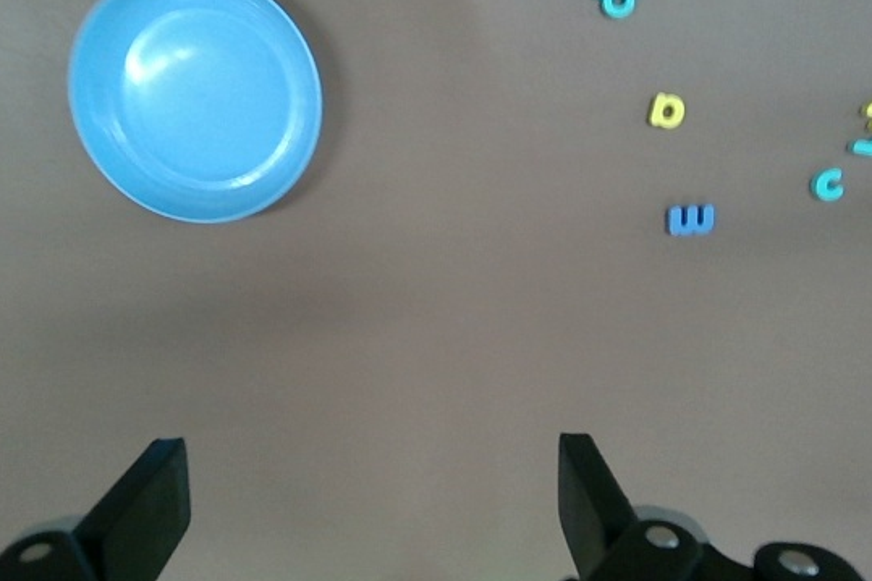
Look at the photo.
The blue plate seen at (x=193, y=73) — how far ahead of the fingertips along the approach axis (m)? 0.350
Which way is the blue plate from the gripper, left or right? left
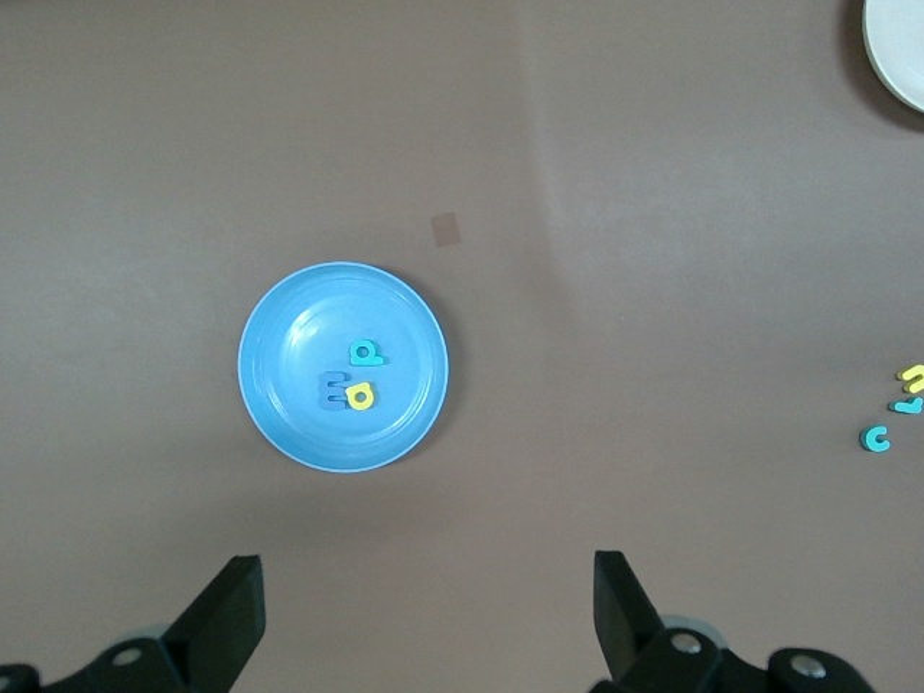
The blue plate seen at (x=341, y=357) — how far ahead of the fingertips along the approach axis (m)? 0.380
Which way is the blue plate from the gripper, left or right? left
